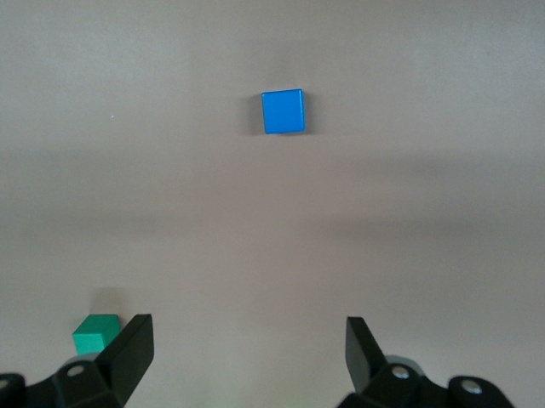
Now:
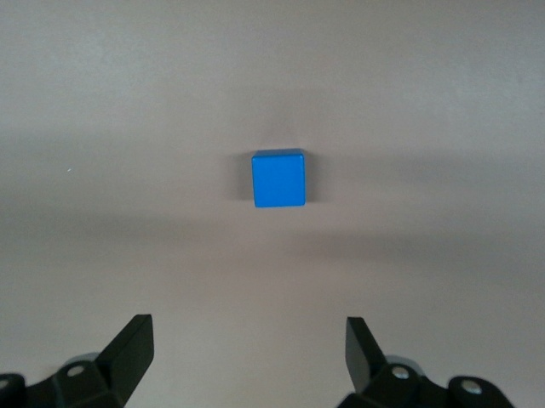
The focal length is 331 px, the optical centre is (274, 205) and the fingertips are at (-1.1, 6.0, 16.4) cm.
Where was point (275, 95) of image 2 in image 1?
[277, 46]
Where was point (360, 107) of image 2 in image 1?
[345, 53]
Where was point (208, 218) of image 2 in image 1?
[227, 151]
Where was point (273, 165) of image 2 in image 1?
[279, 98]
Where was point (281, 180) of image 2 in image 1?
[285, 110]
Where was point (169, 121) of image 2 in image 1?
[193, 71]
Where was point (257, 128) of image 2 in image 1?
[264, 74]
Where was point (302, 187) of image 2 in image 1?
[302, 115]
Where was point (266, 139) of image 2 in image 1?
[271, 83]
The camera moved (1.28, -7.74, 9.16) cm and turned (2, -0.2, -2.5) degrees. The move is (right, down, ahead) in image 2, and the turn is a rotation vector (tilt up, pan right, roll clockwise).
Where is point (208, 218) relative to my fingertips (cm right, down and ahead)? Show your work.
Match in image 1: (227, 151)
Lens distortion: small
Without the rotation = (227, 151) rotated by (-2, 0.2, 2.5) degrees = (231, 161)
Disparity in y = 161 - 218 = -57 px
Pixels from centre = 161 - 205 = -44 px
Depth = (focal length * move down - pixels from centre * move ahead) / disparity = (331 * (-7.74) - (-44) * 9.16) / (-57) = (-2561.94 - (-403.04)) / (-57) = -2158.9 / (-57) = 37.9 cm
Right of the camera = (x - centre x) * depth / focal length = (208 - 274) * 37.9 / 331 = -7.6 cm
Down from the camera = (y - centre y) * depth / focal length = (218 - 205) * 37.9 / 331 = 1.5 cm
From the fingertips = (right, down, depth) - fingertips = (-7.6, 1.5, 37.9) - (-1.1, 6.0, 16.4) = (-6.5, -4.5, 21.5) cm
Between the fingers? no
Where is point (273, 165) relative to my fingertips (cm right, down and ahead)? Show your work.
Match in image 1: (279, 98)
Lens distortion: small
Without the rotation = (279, 98) rotated by (-2, 0.2, 2.5) degrees = (284, 111)
Disparity in y = 111 - 165 = -54 px
Pixels from centre = 111 - 205 = -94 px
Depth = (focal length * move down - pixels from centre * move ahead) / disparity = (331 * (-7.74) - (-94) * 9.16) / (-54) = (-2561.94 - (-861.04)) / (-54) = -1700.9 / (-54) = 31.5 cm
Right of the camera = (x - centre x) * depth / focal length = (273 - 274) * 31.5 / 331 = -0.1 cm
Down from the camera = (y - centre y) * depth / focal length = (165 - 205) * 31.5 / 331 = -3.8 cm
From the fingertips = (right, down, depth) - fingertips = (-0.1, -3.8, 31.5) - (-1.1, 6.0, 16.4) = (1.0, -9.8, 15.1) cm
Between the fingers? no
